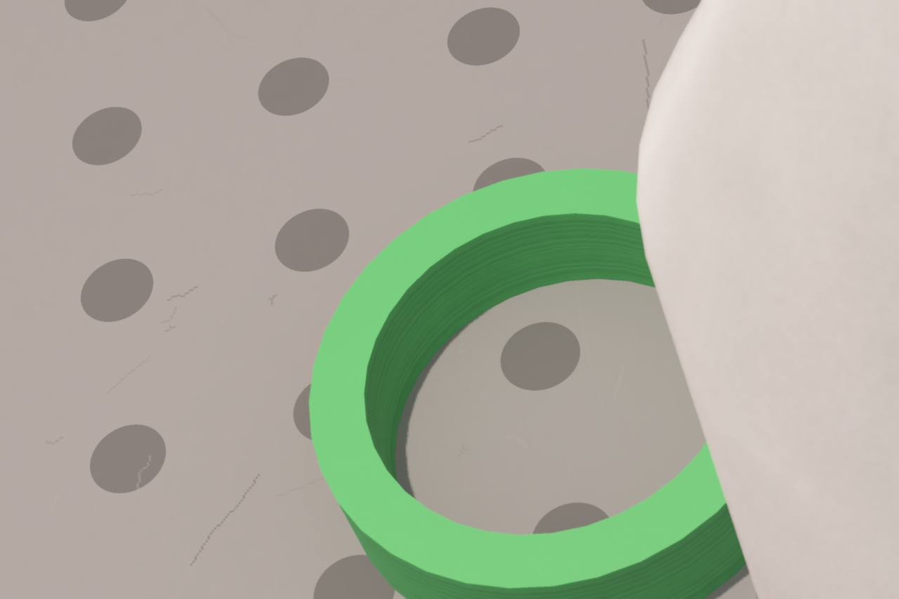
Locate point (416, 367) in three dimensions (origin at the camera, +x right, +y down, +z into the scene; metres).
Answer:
(-0.007, 0.014, 0.584)

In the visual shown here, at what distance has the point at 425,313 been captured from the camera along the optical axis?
0.578 m

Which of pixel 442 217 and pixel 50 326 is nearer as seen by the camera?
pixel 442 217

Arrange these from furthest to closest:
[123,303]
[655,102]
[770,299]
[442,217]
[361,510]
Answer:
[123,303] > [442,217] > [361,510] > [655,102] > [770,299]

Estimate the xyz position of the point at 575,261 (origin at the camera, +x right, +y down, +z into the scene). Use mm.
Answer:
(27, -8, 584)

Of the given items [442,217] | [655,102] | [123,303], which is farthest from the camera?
[123,303]

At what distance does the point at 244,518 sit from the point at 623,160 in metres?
0.115

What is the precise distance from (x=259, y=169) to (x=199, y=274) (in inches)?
1.19

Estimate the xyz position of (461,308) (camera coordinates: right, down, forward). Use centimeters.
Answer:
(0.3, 0.2, 58.6)

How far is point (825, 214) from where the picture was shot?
26.8 cm

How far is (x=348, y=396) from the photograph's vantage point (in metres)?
0.558

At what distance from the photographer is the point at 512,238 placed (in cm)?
57.6

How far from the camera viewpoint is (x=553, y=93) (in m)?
0.621

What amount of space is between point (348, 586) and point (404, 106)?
0.124 m

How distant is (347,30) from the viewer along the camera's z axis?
647mm

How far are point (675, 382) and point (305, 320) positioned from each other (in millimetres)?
86

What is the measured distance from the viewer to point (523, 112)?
24.41 inches

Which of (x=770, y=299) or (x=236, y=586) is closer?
(x=770, y=299)

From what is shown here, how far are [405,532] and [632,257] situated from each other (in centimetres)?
8.3

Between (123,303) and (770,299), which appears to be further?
(123,303)

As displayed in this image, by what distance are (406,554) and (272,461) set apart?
6.0cm

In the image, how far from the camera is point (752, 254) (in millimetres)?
278

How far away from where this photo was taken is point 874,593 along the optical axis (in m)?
0.302
